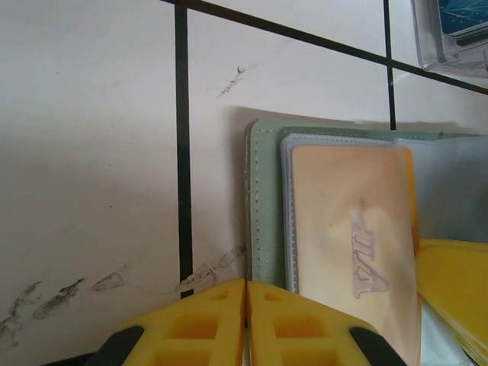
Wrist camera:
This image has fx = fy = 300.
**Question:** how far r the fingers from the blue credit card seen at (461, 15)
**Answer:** approximately 163 mm

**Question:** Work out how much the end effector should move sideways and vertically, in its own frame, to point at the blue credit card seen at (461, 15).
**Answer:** 103 mm right and 81 mm up

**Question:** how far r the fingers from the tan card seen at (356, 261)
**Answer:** approximately 41 mm

